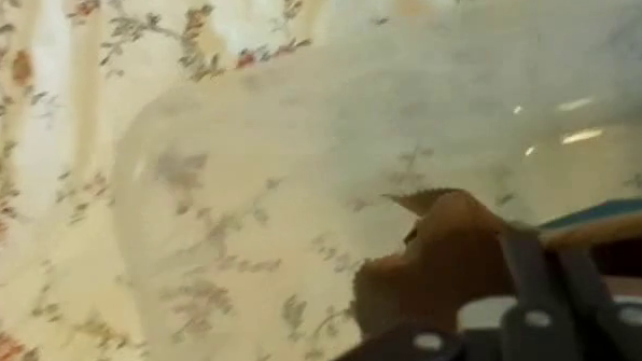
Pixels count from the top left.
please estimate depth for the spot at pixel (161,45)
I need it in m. Along the camera's viewing axis, the spot at pixel (161,45) is 0.519 m out.
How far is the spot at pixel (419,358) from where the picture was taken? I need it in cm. Seen from the camera, the spot at pixel (419,358) lies at a depth of 11.5 cm.
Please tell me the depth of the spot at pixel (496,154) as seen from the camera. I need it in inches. The spot at pixel (496,154) lies at roughly 17.2 in from the camera.
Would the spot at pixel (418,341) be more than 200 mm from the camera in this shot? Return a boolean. False
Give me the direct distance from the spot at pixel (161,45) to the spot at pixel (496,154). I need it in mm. Going straight from the spot at pixel (161,45) to the spot at pixel (496,154) covers 227 mm.
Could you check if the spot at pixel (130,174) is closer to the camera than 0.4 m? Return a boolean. False
